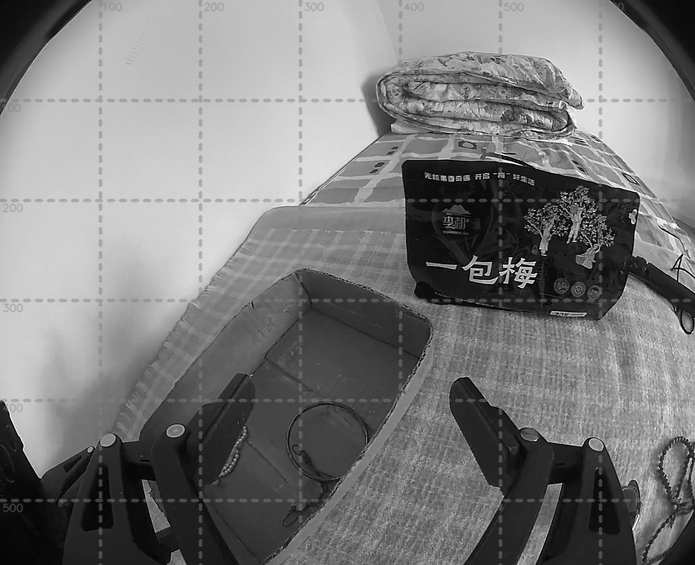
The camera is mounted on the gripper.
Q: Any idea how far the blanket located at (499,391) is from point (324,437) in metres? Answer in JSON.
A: {"value_m": 0.153}
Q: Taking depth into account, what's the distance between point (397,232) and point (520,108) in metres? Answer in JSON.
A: {"value_m": 0.767}
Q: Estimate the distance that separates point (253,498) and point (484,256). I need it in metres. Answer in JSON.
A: {"value_m": 0.295}
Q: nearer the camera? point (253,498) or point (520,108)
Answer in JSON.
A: {"value": "point (253,498)"}
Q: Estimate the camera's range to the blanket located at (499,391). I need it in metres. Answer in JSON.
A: {"value_m": 0.193}
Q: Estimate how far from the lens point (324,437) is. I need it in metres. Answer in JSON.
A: {"value_m": 0.204}
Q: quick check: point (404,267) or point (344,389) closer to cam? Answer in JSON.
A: {"value": "point (344,389)"}
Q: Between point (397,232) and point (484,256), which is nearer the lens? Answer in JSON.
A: {"value": "point (484,256)"}
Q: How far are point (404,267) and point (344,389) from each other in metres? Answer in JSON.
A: {"value_m": 0.168}
